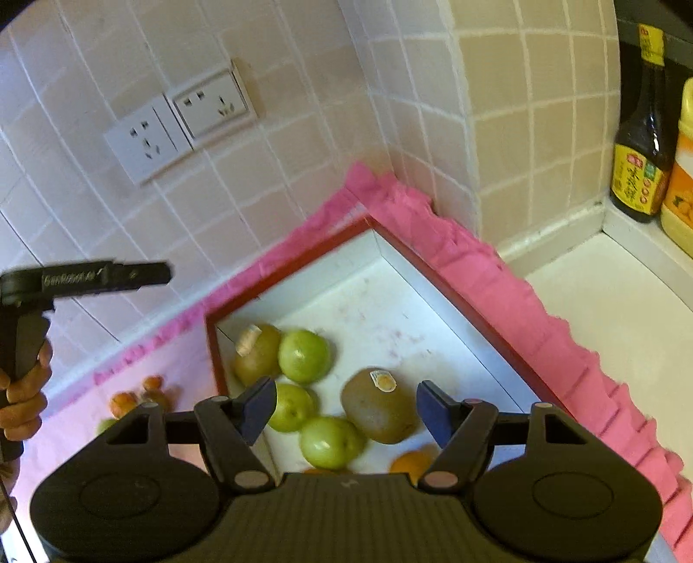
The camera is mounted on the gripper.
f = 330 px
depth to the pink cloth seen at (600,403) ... 7.9 inches
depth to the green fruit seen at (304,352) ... 11.6 inches
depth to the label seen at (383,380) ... 9.6 inches
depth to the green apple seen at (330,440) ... 9.2 inches
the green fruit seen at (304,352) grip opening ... 1.9 inches
